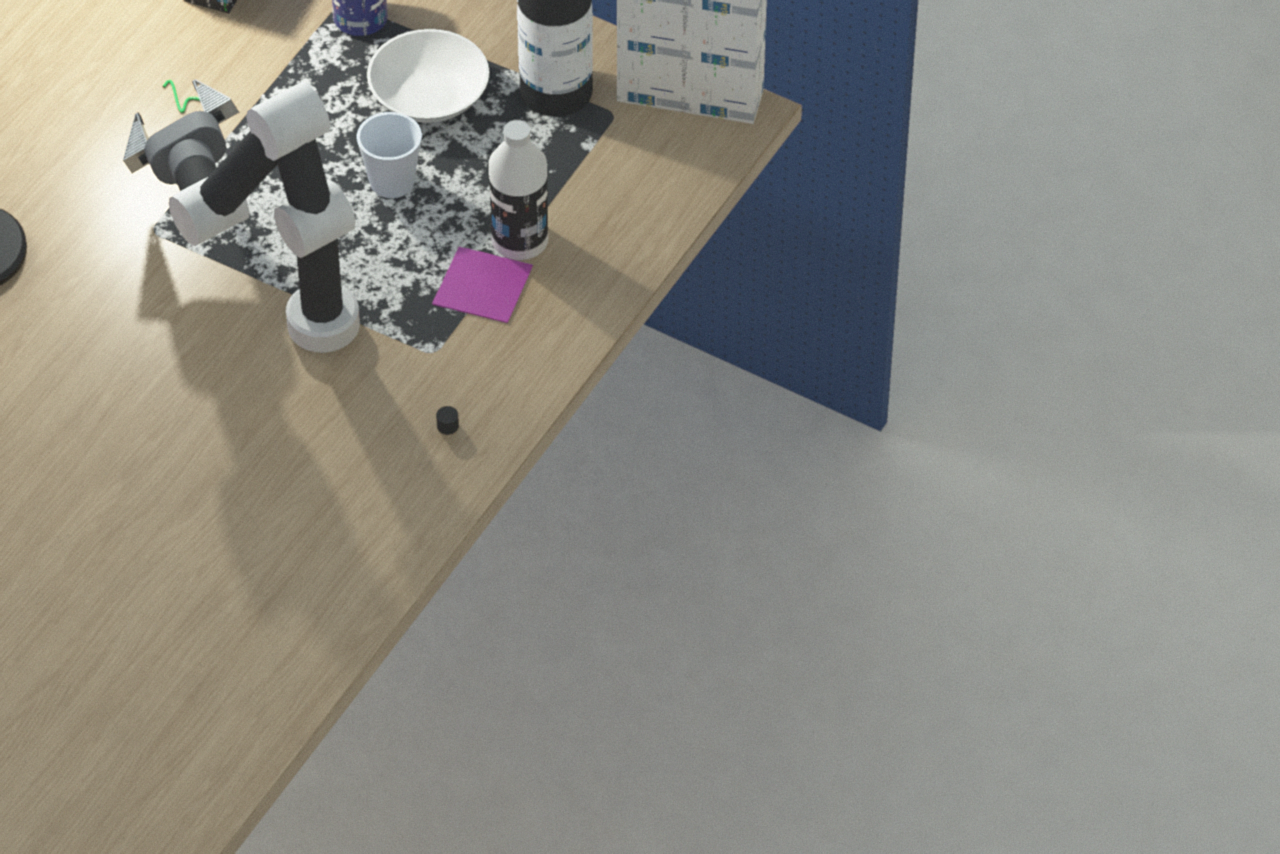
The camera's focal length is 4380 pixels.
Check whether the cup at (x=390, y=152) measures more than 0.14 m from side to side. (Y/N)
N.
Width across the tile at (x=482, y=284), please. Measure in meters. Use a full sentence.
Width-wise, the tile at (x=482, y=284) comes in at 0.1 m.
Give an estimate of the overall length of the cup at (x=390, y=152). Measure in meters. Use a full sentence.
The maximum extent of the cup at (x=390, y=152) is roughly 0.1 m.
How about the bottle at (x=518, y=195), does it exceed 0.03 m across? (Y/N)
Y.
Let me know the depth of the cup at (x=390, y=152). Measure in meters. Use a full sentence.
Measured from the camera, the cup at (x=390, y=152) is 5.2 m away.
Give an estimate of the distance between the tile at (x=482, y=284) and the cap at (x=447, y=420). Measure in meters. Use a full sentence.
distance from the tile at (x=482, y=284) to the cap at (x=447, y=420) is roughly 0.2 m
